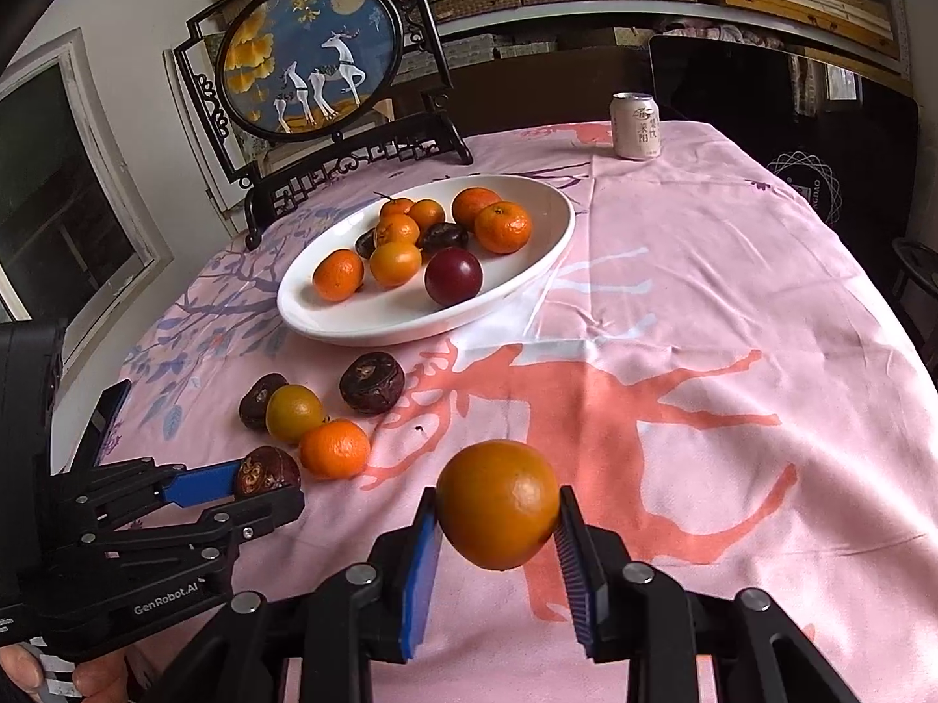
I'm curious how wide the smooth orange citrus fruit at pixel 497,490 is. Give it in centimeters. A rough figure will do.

approx. 3 cm

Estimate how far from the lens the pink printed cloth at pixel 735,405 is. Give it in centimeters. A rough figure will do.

approx. 17 cm

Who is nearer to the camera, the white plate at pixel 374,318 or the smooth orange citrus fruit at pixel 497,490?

the smooth orange citrus fruit

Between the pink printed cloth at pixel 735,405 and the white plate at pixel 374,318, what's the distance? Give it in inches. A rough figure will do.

approx. 10 in

